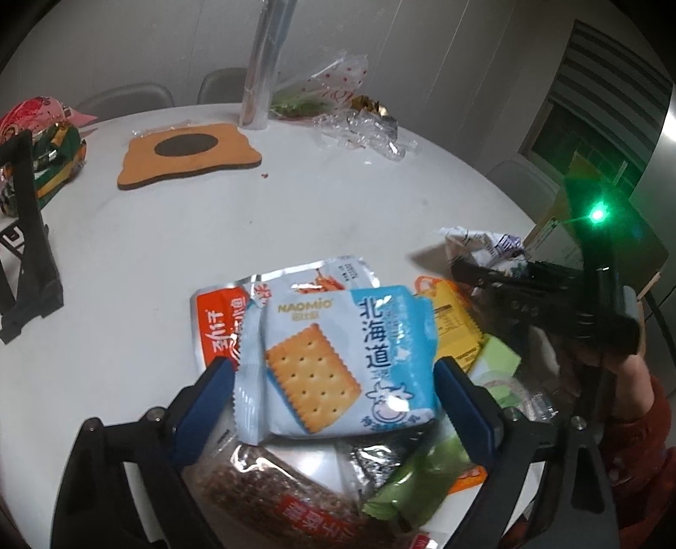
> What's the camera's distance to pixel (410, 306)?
12.1 centimetres
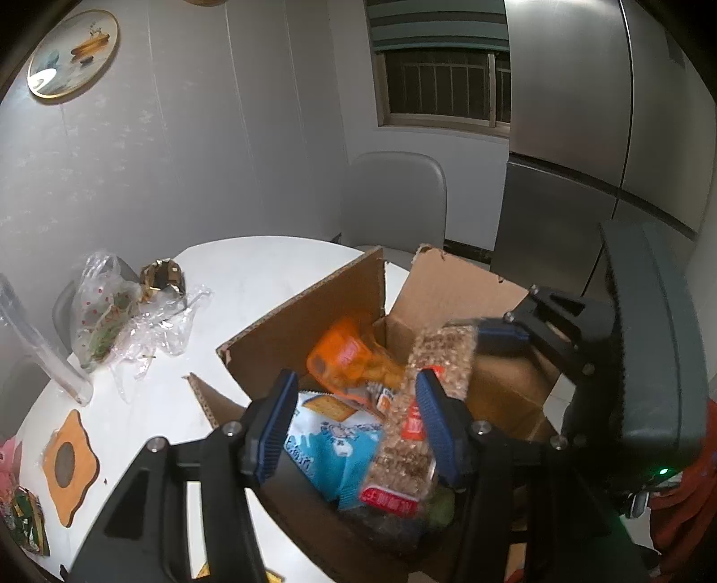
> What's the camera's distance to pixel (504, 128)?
119.5 centimetres
